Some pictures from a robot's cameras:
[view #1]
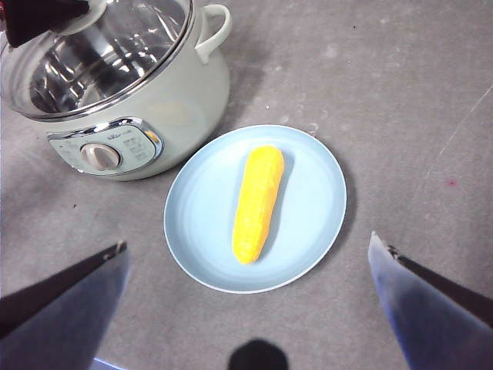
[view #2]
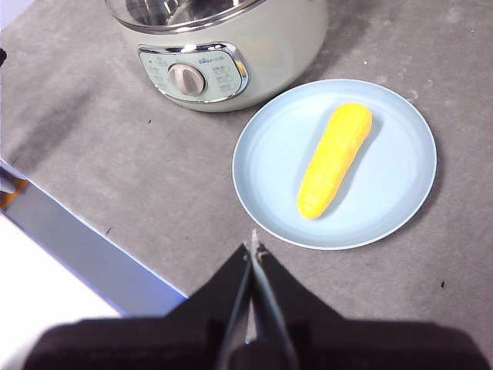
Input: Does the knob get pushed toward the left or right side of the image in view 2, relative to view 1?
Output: right
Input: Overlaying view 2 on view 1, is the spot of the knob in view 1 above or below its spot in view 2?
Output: below
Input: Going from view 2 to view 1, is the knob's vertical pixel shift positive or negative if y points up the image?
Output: negative
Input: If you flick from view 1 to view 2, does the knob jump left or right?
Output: right
